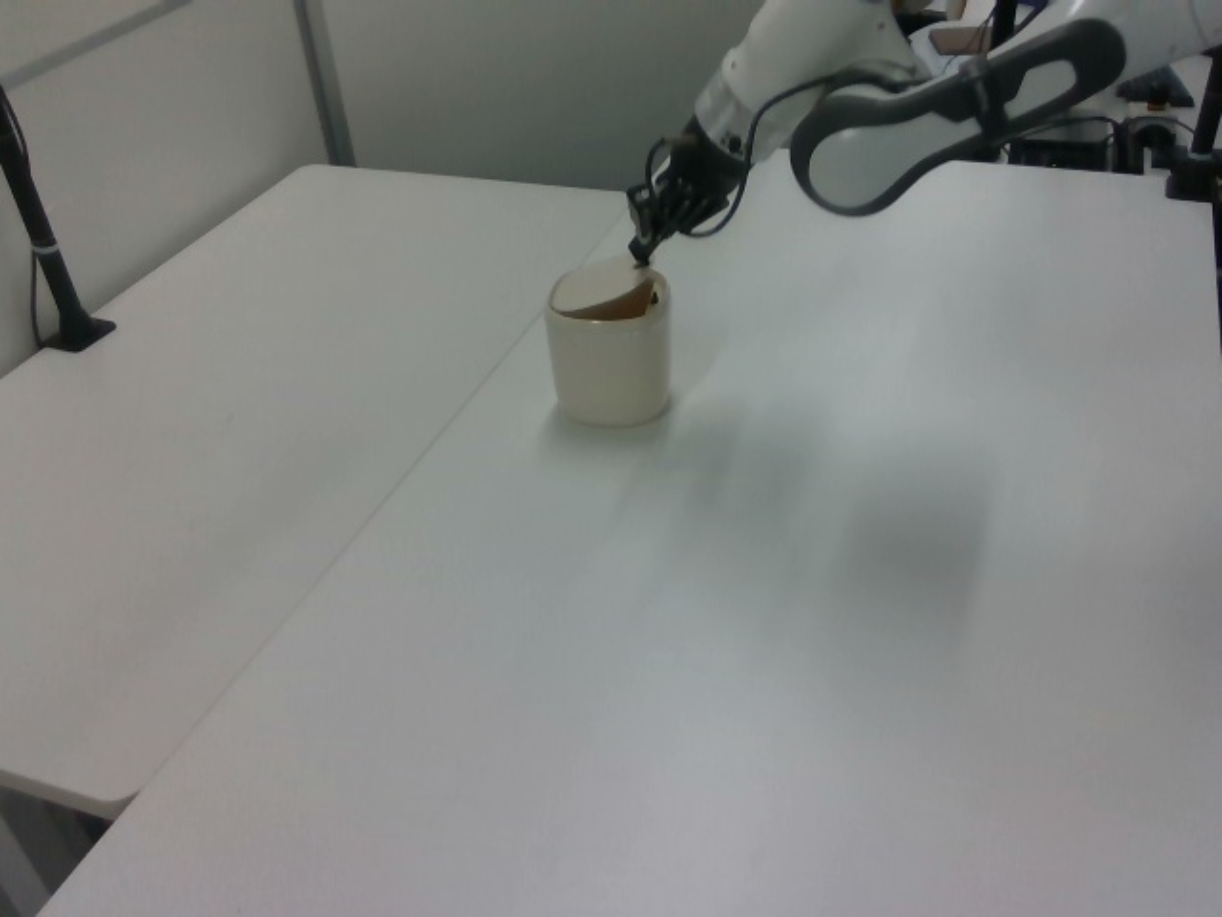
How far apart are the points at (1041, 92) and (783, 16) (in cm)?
22.1
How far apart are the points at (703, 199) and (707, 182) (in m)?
0.053
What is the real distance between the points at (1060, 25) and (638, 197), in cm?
40.4
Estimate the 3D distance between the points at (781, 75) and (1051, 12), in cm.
21.9
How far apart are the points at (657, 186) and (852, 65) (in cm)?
21.6
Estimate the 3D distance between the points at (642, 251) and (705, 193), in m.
0.120
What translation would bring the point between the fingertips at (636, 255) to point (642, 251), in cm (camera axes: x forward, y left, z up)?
-1.7, -0.5, 0.1
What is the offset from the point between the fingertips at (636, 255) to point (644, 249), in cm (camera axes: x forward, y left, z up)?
-2.0, -0.7, 0.2
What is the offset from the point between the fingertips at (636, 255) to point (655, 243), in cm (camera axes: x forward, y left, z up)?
-2.6, -1.9, 0.7
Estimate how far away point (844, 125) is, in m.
0.914
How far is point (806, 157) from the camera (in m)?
0.939
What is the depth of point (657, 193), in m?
1.107
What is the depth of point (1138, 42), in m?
0.846
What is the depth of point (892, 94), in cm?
93.9
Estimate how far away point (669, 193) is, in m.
1.104
